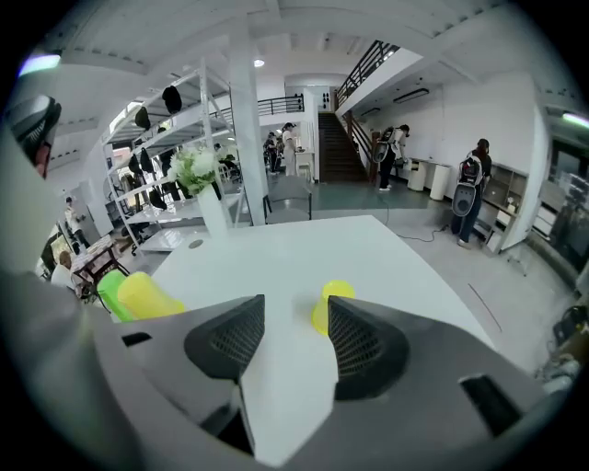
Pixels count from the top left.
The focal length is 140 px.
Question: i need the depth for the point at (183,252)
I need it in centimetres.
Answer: Around 40.8 centimetres

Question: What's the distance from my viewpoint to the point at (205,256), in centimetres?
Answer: Around 38.9 centimetres

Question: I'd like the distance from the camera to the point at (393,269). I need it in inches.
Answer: Around 11.6 inches

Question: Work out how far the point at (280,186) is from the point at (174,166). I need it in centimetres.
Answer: Around 131.6 centimetres

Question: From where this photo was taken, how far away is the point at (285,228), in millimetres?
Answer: Around 505 millimetres

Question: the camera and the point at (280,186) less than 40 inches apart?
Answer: No

